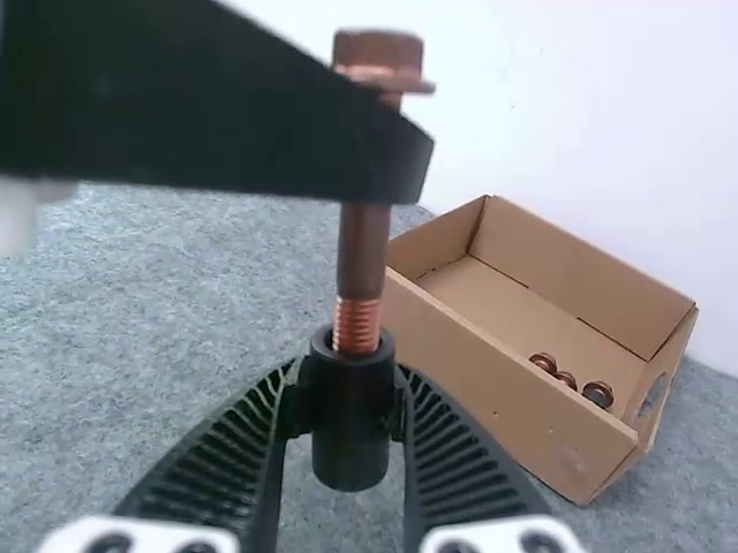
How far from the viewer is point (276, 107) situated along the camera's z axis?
0.07m

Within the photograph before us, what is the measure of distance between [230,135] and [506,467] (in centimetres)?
7.0

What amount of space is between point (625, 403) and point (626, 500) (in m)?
0.09

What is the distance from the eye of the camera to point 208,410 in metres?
0.29

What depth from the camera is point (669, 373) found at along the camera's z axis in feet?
1.09

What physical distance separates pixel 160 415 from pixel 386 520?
134mm

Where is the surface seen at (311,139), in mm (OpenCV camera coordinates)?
(-10, -20, 74)

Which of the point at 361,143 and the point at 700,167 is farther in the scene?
the point at 700,167

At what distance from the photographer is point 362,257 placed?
0.364 feet

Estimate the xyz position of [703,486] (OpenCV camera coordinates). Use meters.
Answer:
(0.211, 0.137, 0.339)

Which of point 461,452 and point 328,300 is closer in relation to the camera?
point 461,452

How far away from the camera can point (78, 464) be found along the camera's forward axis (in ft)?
0.84

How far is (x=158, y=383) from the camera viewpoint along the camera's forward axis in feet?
0.99

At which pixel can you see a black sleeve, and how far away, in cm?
(347, 442), 12.3 cm

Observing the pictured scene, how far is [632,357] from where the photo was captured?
43.0cm

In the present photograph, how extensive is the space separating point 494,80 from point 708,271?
0.25 m

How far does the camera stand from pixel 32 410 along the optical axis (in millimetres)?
271

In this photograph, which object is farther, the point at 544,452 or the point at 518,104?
the point at 518,104
